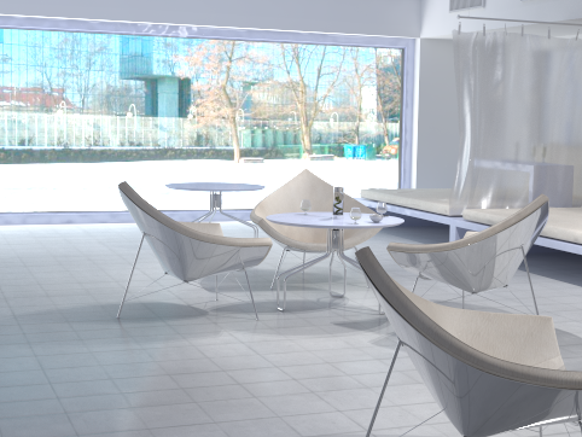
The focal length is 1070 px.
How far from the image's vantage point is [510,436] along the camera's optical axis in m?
3.87

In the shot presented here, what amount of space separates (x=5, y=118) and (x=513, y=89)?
5901 mm

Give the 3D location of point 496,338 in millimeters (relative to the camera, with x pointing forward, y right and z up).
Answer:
(3639, 707, -413)

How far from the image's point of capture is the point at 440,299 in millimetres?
6720

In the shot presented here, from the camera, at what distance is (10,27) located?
10424 mm

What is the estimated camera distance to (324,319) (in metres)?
6.04

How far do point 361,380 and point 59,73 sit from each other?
8.41m

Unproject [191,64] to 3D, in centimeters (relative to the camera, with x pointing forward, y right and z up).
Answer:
(1268, -116, 181)

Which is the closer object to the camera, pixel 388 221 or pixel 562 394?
pixel 562 394

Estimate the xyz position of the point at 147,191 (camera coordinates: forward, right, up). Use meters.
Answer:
(12.66, -1.66, 0.32)

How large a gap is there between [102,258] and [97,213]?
2610mm

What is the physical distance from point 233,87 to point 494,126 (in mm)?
4691

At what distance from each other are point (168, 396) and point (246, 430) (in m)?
0.57

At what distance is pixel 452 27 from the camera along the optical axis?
36.0 feet

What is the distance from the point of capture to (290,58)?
13.1 m

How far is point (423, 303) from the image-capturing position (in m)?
3.61

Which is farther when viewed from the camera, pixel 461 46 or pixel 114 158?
pixel 114 158

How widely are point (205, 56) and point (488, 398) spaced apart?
10186 millimetres

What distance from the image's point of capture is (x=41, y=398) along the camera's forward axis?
4.33 m

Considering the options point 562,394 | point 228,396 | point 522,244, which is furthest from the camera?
point 522,244

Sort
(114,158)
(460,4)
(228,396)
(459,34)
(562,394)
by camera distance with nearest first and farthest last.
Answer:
(562,394) → (228,396) → (459,34) → (460,4) → (114,158)

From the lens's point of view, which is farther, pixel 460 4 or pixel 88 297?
pixel 460 4

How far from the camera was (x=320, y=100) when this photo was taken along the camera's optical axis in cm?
1326
